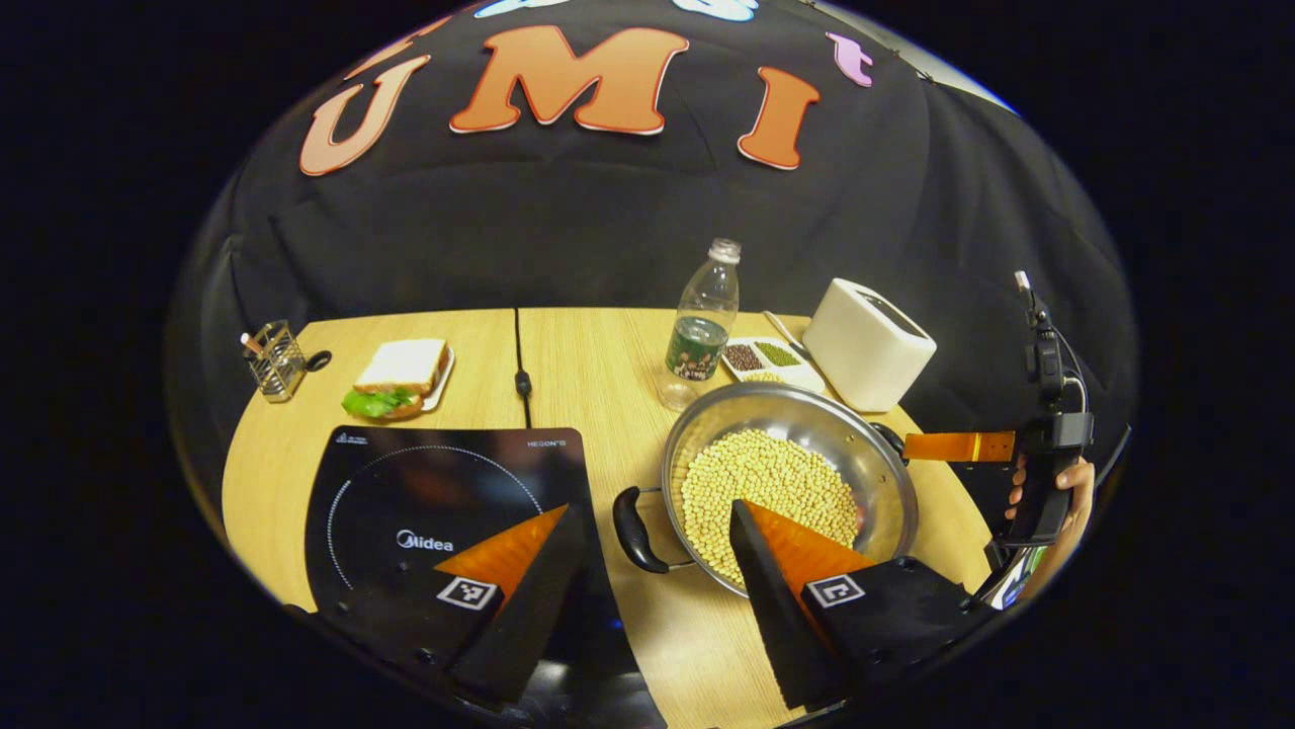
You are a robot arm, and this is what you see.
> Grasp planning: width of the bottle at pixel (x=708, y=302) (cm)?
5.4
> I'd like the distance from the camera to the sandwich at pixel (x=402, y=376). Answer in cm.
31.1
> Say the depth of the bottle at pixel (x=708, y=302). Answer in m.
0.304
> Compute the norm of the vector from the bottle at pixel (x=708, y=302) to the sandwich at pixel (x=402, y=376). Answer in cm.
36.8
